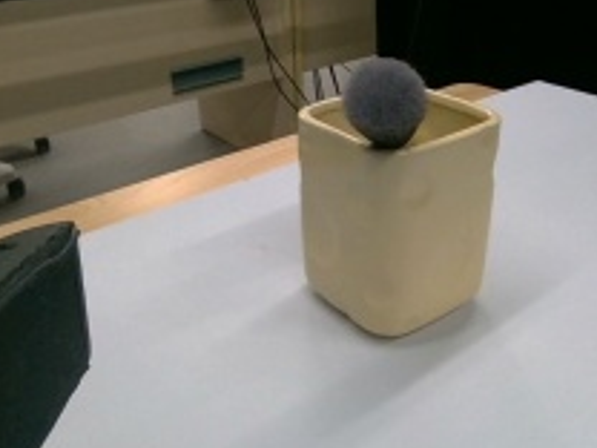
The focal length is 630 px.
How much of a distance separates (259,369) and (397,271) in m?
0.084

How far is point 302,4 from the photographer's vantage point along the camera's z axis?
1.686 m

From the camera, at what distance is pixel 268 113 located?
1914 millimetres

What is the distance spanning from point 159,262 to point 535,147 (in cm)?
34.2

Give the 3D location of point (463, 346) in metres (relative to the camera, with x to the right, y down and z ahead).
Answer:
(0.085, 0.063, 0.322)

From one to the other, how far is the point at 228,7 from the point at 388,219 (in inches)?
55.80

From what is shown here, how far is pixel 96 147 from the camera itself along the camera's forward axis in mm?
2220

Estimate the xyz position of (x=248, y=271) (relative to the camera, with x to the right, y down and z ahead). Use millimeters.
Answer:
(-31, 29, 390)

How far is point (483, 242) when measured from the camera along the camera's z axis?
0.327 metres

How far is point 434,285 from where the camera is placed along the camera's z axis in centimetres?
31.7

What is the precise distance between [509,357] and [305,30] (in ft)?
5.067

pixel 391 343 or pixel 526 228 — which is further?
pixel 526 228

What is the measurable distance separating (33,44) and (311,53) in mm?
753

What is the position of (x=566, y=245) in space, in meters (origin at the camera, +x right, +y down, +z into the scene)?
(0.175, 0.014, 0.401)

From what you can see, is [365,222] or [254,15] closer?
[365,222]

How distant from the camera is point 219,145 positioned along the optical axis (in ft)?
7.161

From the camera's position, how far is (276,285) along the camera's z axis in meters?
0.376

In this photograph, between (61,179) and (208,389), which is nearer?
(208,389)

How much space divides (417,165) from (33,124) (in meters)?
1.348

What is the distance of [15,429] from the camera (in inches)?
2.95

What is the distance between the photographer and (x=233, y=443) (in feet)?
0.897

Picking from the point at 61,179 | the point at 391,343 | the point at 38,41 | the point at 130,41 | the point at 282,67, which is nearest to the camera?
the point at 391,343

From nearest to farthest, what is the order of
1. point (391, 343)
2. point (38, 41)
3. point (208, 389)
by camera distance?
point (208, 389)
point (391, 343)
point (38, 41)
